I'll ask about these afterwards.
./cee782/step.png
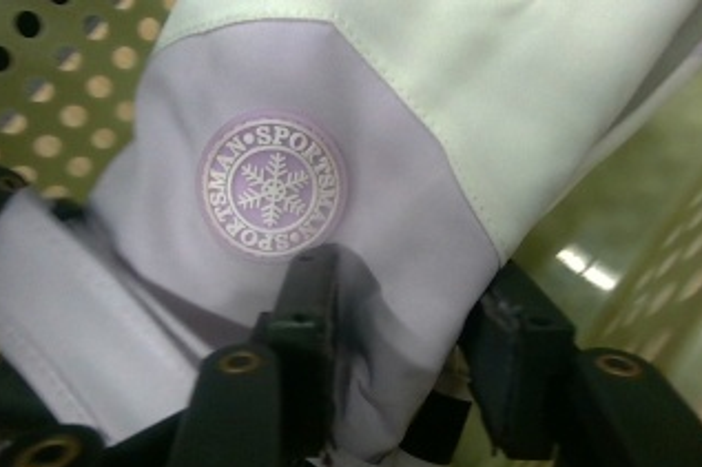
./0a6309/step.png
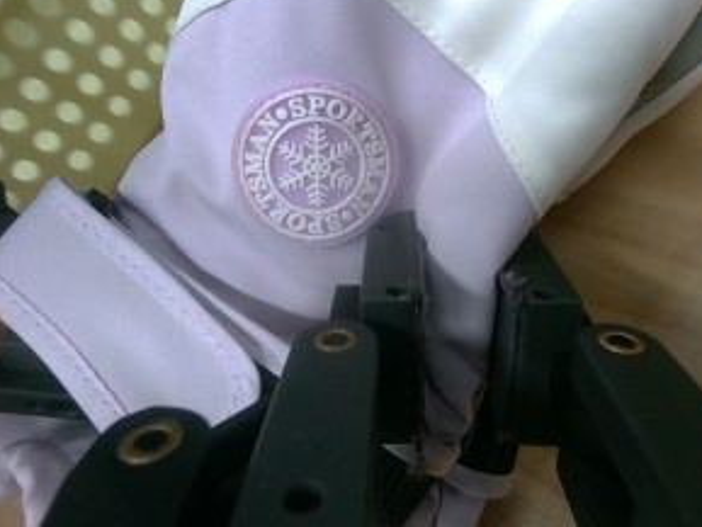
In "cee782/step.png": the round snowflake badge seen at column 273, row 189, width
2.8 centimeters
